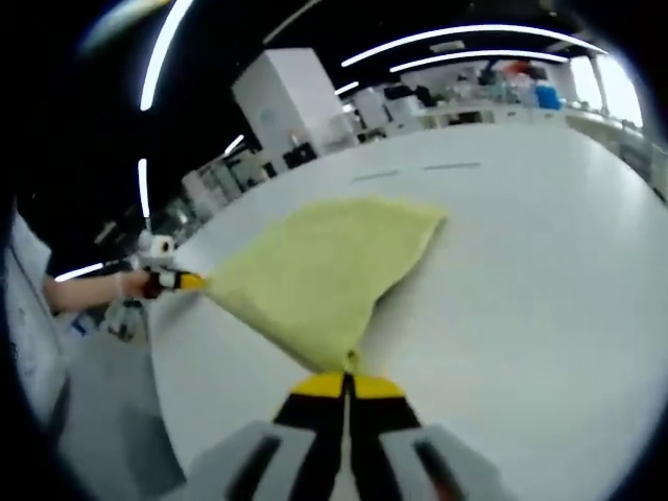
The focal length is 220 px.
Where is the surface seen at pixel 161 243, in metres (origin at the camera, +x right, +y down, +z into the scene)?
(-0.384, -0.054, 0.338)

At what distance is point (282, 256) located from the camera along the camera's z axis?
274 millimetres

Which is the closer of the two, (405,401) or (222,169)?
(405,401)

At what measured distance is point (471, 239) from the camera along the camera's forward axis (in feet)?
0.597

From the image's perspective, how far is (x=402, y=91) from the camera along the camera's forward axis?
110.60 inches

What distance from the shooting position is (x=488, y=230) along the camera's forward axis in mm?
180

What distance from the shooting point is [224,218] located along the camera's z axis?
1.035 metres

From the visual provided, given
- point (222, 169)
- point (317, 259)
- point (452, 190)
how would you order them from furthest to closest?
1. point (222, 169)
2. point (452, 190)
3. point (317, 259)

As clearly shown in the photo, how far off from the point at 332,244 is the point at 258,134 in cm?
341.2

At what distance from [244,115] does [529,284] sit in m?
3.749

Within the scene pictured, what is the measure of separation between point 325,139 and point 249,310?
297.0cm

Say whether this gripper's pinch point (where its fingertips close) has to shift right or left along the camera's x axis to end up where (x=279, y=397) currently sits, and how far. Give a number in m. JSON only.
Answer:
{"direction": "left", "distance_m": 0.059}

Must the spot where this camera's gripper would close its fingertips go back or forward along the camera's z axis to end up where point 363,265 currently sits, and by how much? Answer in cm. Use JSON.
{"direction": "forward", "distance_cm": 5.5}

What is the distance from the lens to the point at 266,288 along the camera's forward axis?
0.774 feet

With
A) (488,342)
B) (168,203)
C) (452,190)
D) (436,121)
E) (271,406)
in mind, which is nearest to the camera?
(488,342)

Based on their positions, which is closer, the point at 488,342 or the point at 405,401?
the point at 405,401

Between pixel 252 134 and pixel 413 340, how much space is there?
144.20 inches

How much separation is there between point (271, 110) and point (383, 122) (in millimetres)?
1559

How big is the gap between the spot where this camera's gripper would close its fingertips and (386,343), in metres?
0.023

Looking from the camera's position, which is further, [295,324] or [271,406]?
[295,324]

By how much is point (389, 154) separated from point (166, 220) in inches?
231.69

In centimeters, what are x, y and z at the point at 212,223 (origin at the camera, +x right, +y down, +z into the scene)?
(-84.1, -29.2, 119.5)

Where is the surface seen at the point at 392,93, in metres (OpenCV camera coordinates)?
(0.856, -3.074, 2.822)

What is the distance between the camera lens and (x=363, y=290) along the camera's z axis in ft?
0.525

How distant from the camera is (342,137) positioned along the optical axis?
235.6 centimetres

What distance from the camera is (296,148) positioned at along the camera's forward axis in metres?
2.396

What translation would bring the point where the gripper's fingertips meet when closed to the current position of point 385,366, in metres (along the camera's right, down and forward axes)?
(0.015, 0.007, 0.001)
